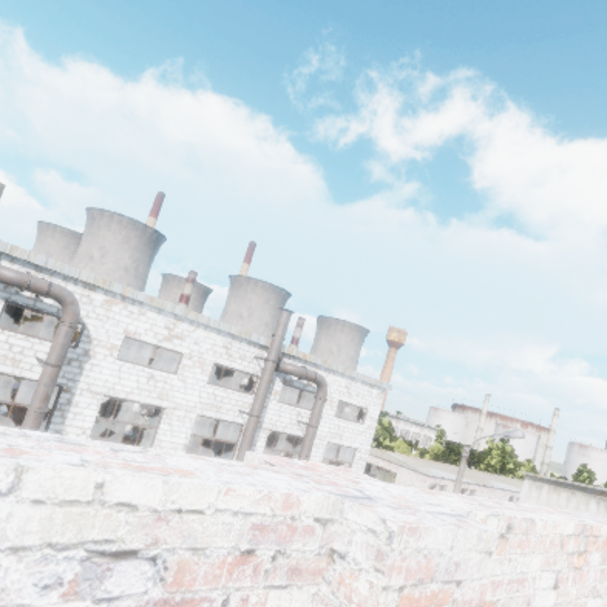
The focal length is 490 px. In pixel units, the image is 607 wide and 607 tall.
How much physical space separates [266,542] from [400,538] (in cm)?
35

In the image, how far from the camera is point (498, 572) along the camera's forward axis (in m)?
2.07

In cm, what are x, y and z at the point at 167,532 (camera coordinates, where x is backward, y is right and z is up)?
(-106, -29, -50)

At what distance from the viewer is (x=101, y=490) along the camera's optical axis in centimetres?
96

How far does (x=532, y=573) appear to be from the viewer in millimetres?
2298

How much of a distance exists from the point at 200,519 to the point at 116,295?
67.9 feet

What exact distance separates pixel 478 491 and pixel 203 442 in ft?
105

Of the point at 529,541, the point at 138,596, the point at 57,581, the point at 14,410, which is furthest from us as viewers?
the point at 14,410

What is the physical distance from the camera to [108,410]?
3823 centimetres

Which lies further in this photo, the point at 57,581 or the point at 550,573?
the point at 550,573

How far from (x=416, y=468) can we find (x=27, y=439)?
170 feet

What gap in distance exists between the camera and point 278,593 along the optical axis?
1.27 meters

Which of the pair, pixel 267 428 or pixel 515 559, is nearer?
pixel 515 559

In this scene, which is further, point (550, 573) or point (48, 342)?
point (48, 342)

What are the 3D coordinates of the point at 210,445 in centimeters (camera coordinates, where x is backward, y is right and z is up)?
(-4303, -813, -1271)

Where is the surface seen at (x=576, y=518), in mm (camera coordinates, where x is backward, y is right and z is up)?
(-2916, 1662, -1319)

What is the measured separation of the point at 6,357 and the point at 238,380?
56244mm

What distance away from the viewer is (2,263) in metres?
17.8

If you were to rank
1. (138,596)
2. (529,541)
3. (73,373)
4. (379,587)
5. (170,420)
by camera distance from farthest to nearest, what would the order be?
(170,420) → (73,373) → (529,541) → (379,587) → (138,596)

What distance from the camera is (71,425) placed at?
63.9 feet

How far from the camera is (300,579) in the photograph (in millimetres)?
1318

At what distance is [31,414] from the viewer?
17454 millimetres

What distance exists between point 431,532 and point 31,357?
20109mm
